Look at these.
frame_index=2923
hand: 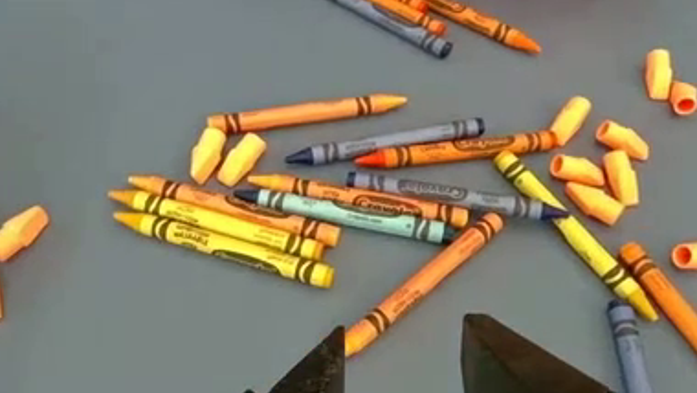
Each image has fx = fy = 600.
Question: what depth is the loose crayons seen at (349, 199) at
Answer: 24.7 cm

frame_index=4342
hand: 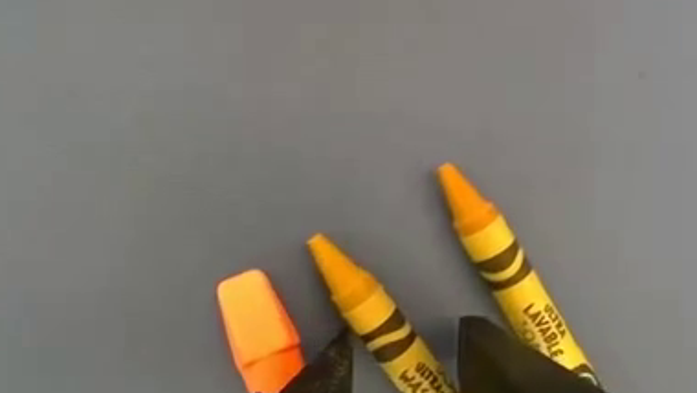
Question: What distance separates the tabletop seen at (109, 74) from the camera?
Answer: 9.9 cm

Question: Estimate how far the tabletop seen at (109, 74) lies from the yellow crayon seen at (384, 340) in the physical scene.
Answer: 6.5 cm

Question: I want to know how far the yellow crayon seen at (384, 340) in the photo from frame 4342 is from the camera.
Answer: 10.3 cm

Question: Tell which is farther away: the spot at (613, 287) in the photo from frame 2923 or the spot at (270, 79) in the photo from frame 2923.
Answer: the spot at (270, 79) in the photo from frame 2923

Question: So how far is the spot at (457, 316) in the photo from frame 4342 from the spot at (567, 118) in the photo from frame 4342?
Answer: 4.3 cm

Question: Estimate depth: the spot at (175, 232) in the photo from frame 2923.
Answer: 23.3 cm

